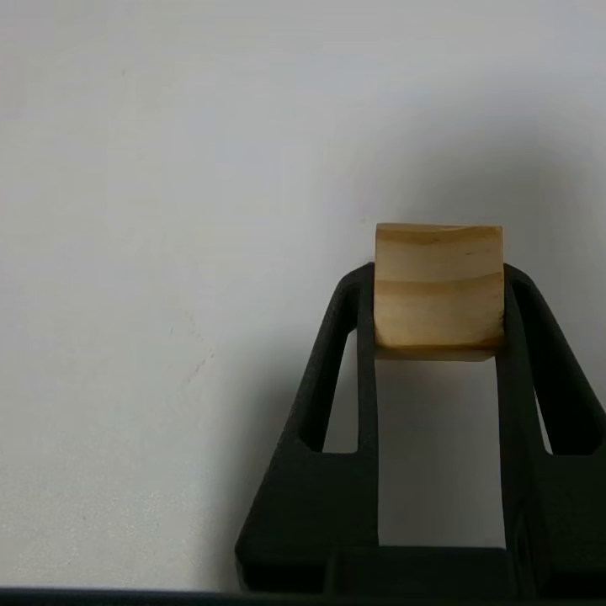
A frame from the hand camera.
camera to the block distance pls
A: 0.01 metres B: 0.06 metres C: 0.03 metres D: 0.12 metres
D
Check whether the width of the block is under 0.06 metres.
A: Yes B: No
A
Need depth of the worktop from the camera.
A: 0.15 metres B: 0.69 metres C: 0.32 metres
A
